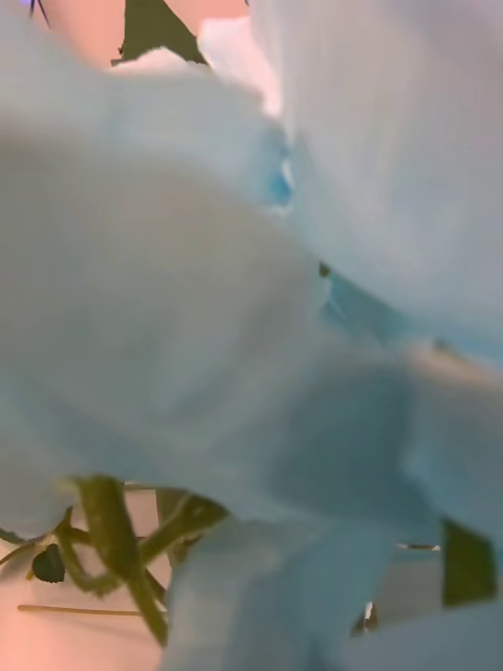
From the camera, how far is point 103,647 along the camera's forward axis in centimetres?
31.5

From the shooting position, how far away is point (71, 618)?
1.096 ft

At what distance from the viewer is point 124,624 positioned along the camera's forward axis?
12.75 inches

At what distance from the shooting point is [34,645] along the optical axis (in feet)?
1.067
